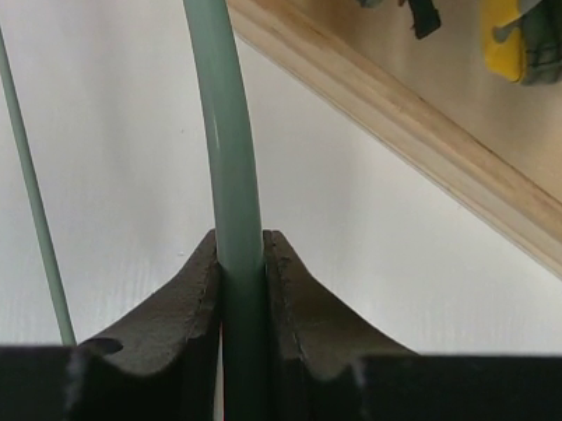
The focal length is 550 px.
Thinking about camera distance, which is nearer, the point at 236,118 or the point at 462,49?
the point at 236,118

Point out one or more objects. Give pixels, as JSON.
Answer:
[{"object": "green hanger", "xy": [213, 84]}]

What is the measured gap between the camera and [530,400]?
0.037m

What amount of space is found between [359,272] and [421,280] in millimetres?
34

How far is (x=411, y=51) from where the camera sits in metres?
0.302

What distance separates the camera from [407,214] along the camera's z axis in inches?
12.02

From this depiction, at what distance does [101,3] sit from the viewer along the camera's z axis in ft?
0.980

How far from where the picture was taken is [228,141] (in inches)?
4.48

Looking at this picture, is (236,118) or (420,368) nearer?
(420,368)

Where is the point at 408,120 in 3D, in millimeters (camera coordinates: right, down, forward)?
(61, -44, 265)

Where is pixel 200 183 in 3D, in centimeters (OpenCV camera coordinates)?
(-4.4, -1.5, 29.3)

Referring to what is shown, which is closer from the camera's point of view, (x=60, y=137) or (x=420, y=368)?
(x=420, y=368)

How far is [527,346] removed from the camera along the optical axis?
1.003 ft

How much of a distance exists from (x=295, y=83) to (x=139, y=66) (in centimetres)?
8.8

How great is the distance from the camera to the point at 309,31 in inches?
10.20

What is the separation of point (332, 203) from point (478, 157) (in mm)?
78

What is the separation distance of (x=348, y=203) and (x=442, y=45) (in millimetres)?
101

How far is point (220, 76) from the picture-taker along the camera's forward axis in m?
0.115
